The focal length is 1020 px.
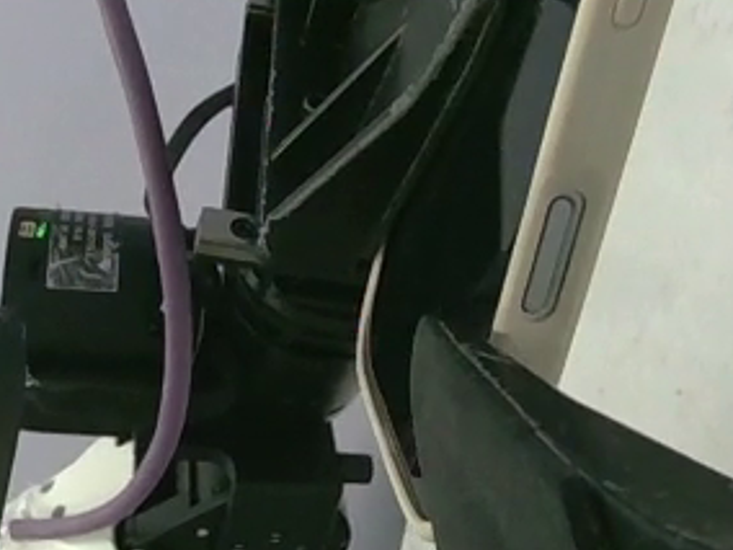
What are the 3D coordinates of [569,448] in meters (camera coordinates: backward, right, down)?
(-0.096, 0.018, 0.016)

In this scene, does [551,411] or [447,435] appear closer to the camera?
[551,411]

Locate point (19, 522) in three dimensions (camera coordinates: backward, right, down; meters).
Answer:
(-0.368, -0.128, 0.091)

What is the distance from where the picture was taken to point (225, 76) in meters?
0.766

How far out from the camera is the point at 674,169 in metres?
0.553

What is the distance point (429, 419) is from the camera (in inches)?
5.58

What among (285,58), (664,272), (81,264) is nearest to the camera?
(285,58)

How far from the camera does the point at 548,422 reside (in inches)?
4.03

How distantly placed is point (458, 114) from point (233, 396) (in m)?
0.160

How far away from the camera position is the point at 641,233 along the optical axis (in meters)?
0.576

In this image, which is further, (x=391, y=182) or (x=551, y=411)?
(x=391, y=182)

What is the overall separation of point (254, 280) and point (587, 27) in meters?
0.158

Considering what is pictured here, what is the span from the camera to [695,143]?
0.538 metres

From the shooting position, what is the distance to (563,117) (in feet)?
0.440

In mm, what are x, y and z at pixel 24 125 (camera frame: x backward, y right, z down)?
(-734, -256, -112)

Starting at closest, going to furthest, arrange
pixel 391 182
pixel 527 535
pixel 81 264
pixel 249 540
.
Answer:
pixel 527 535, pixel 391 182, pixel 81 264, pixel 249 540

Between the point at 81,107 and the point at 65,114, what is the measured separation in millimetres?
13

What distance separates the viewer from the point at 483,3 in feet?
0.524

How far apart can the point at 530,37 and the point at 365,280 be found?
0.072m

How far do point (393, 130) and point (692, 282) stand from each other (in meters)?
0.383

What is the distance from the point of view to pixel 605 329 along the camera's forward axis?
599mm

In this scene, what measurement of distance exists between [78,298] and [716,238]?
34.3 centimetres

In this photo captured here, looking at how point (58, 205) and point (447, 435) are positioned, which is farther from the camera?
point (58, 205)
